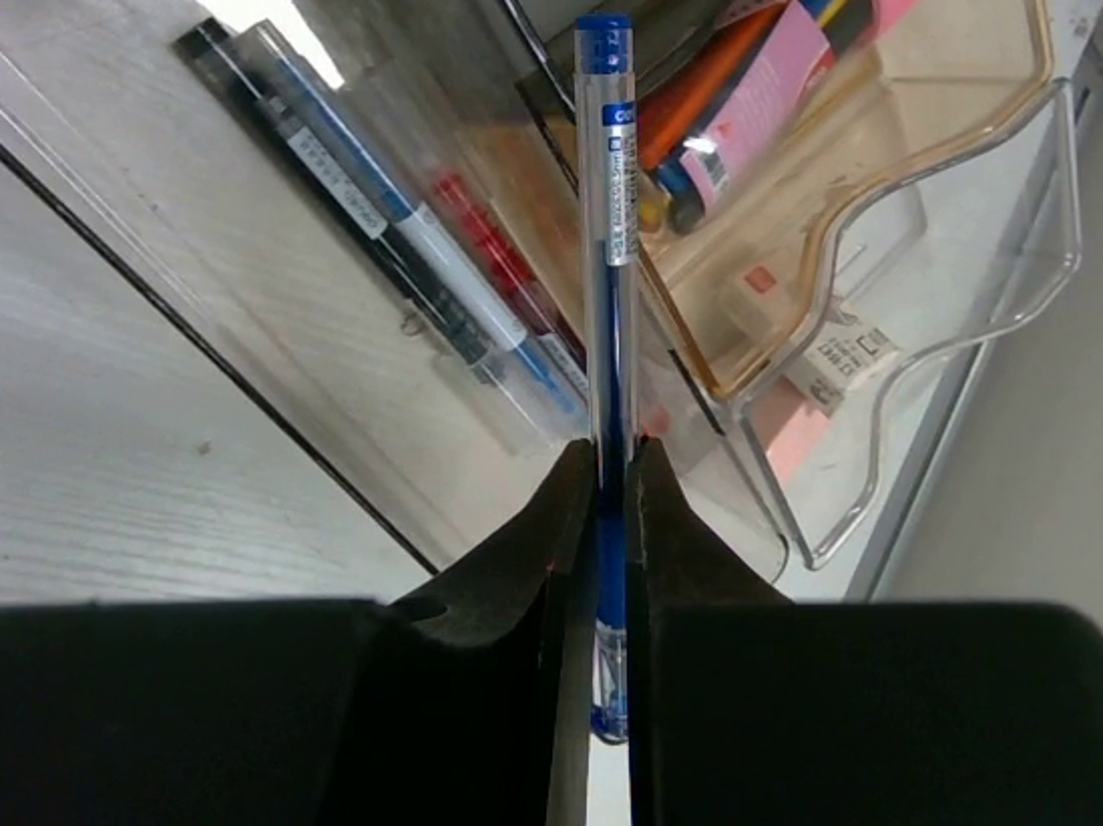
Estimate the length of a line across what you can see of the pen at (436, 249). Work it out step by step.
Real size ≈ 13.5 cm
Endpoints: (251, 27), (578, 419)
Apparent size = √((578 - 251)² + (419 - 27)²) = 510 px
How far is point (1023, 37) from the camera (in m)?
0.247
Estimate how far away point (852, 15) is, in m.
0.226
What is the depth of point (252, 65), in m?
0.175
